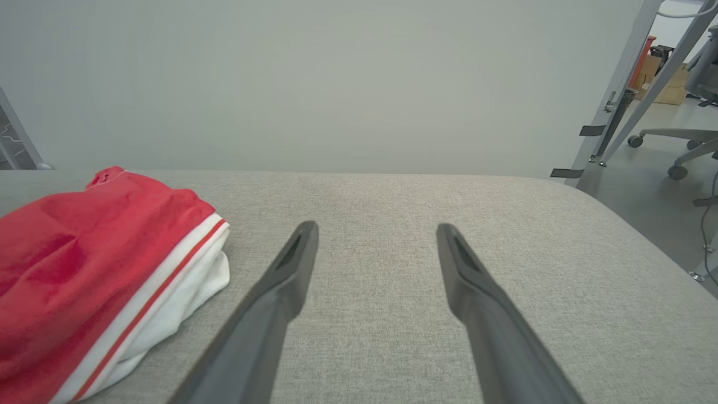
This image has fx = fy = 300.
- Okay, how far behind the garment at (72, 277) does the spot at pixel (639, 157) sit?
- 135.1 centimeters behind.
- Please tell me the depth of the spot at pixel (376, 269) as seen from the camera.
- 23.3 centimeters, roughly.
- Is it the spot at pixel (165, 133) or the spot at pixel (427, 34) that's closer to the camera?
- Pretty sure it's the spot at pixel (427, 34).
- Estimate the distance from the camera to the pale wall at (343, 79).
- Roughly 48.2 centimeters from the viewpoint.
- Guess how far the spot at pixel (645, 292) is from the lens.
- Estimated at 23.1 centimeters.
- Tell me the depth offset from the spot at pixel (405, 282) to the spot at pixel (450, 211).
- The spot at pixel (450, 211) is farther by 8.1 centimeters.
